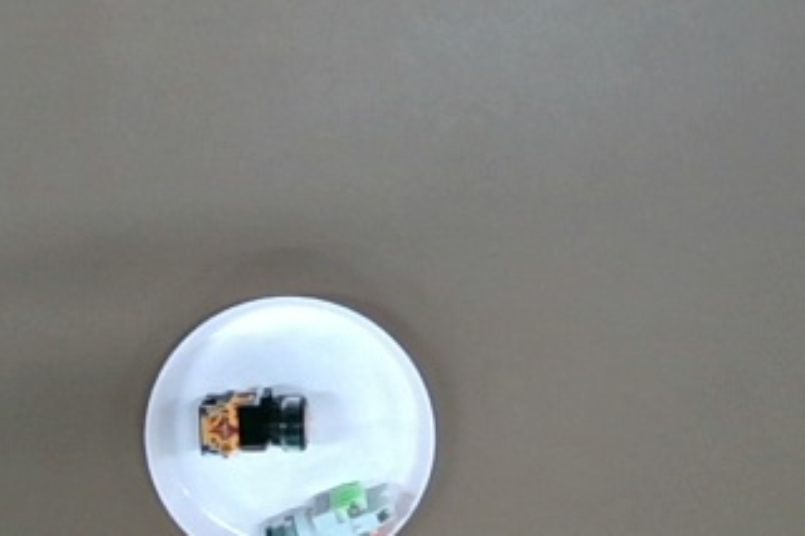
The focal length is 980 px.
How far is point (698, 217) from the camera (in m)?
0.620
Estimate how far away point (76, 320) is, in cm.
62.9
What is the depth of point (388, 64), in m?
0.610
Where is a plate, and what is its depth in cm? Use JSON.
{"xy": [293, 343], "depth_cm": 62.5}
